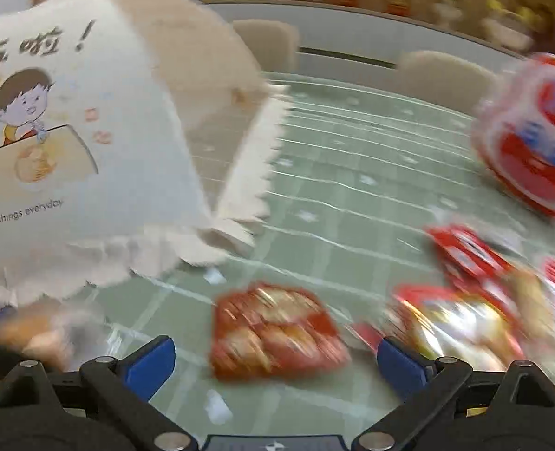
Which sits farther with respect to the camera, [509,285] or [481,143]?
[481,143]

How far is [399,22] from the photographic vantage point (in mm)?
1090

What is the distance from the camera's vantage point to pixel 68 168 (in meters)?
0.24

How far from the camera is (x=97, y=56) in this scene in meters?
0.24

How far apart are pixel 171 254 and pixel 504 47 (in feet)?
4.82

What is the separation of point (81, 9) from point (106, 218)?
204 mm

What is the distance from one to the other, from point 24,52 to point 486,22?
60.27 inches

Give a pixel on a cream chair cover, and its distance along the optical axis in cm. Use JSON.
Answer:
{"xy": [38, 139], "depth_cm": 22.6}

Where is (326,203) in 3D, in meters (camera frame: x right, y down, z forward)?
(0.049, -0.023, 0.344)

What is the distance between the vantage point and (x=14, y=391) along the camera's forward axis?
2.33 inches

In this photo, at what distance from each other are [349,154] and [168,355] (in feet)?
1.23

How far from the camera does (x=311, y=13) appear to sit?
118.5cm

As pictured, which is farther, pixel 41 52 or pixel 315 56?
pixel 315 56

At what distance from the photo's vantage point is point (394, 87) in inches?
36.96

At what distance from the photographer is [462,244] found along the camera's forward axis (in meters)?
0.29

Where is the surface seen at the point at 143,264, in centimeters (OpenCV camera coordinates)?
(-10.5, 2.9, 25.5)

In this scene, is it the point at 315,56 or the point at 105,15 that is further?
the point at 315,56

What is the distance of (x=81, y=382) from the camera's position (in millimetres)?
73
